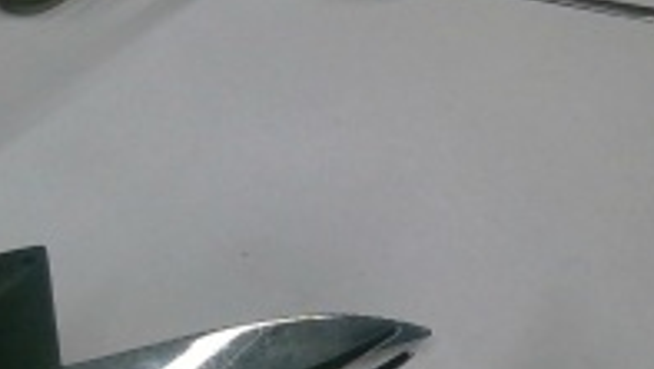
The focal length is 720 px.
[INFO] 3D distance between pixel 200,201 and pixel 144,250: 0.8 inches
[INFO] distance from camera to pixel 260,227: 6.7 inches
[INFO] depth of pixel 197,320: 6.0 inches
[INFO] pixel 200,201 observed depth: 6.9 inches
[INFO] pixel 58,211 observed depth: 6.7 inches
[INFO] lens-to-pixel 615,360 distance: 6.1 inches
